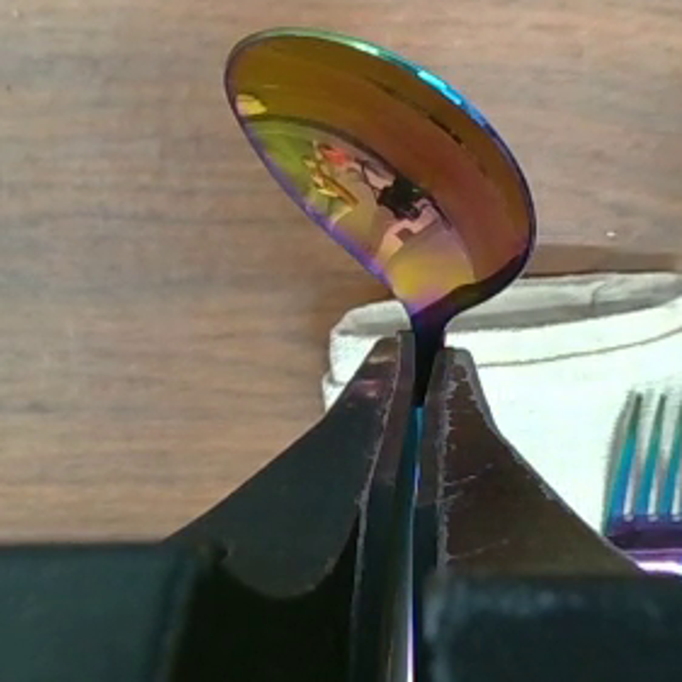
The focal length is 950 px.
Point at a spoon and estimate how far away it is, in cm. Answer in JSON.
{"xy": [372, 144], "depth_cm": 13.3}
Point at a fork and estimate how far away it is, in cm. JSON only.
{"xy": [646, 523], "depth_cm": 23.0}
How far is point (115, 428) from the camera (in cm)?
22.4
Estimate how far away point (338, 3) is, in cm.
21.6
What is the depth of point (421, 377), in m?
0.129
